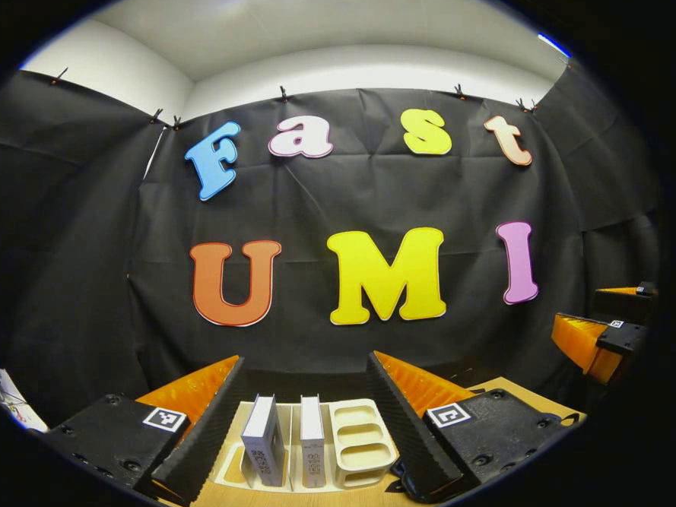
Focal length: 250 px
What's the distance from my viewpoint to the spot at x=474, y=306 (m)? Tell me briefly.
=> From the lens, the spot at x=474, y=306 is about 0.628 m away.
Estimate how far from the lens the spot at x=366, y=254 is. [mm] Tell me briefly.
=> The estimated depth of the spot at x=366, y=254 from the camera is 650 mm.
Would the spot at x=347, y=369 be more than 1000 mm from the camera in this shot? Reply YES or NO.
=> NO
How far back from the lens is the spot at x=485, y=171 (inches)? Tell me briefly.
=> The depth of the spot at x=485, y=171 is 26.7 in.
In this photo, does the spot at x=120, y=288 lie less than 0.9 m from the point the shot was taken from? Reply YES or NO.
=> YES
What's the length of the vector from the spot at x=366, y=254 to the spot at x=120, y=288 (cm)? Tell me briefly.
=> The spot at x=366, y=254 and the spot at x=120, y=288 sit about 75.9 cm from each other.
